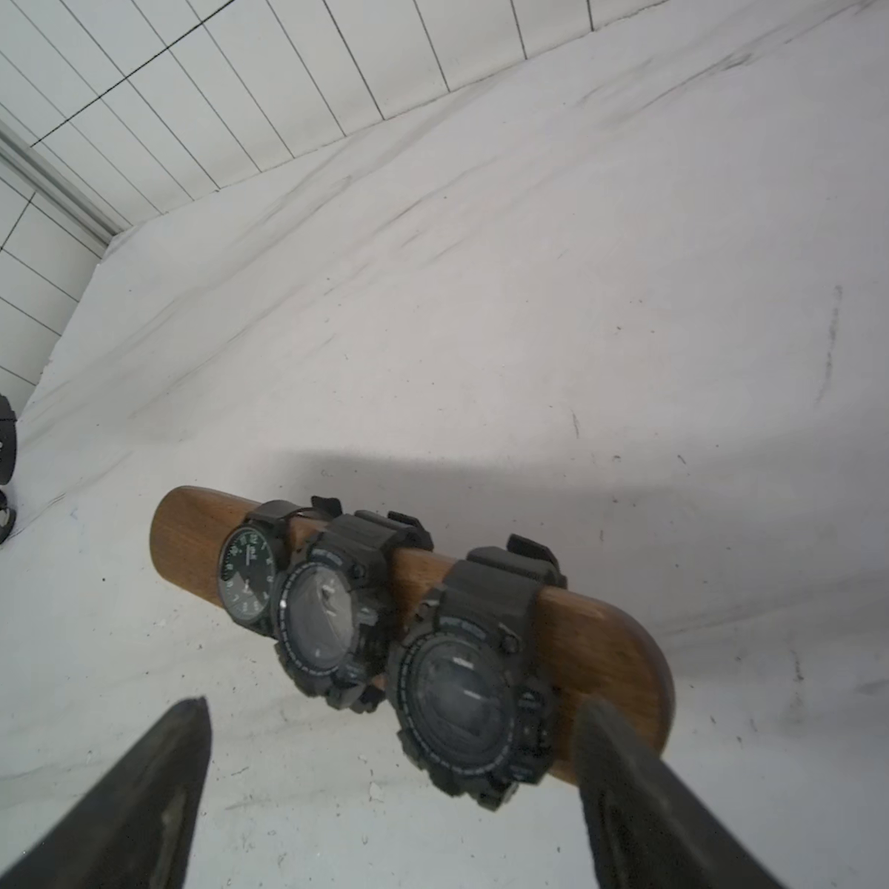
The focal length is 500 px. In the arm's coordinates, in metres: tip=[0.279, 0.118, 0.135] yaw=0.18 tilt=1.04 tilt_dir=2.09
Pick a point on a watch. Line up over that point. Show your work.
Watch: pixel (472, 696)
Spot straight below the gripper: (549, 727)
Gap right in the picture ~ 0.002 m
Gap up in the picture ~ 0.006 m
Picture right, in the arm's axes = (cos(yaw), sin(yaw)) = (cos(0.18), sin(0.18)) = (0.984, 0.179)
Picture up, in the arm's axes = (-sin(yaw), cos(yaw)) = (-0.179, 0.984)
Move = gap right * picture right + gap up * picture up = 0.002 * (0.984, 0.179) + 0.006 * (-0.179, 0.984) = (0.001, 0.006) m
Goal = tip + move = (0.279, 0.118) + (0.001, 0.006) = (0.280, 0.124) m
Length of the move = sqrt(0.001**2 + 0.006**2) = 0.006 m
Lined up before the move (within 0.02 m)? 0.006 < 0.02, so yes
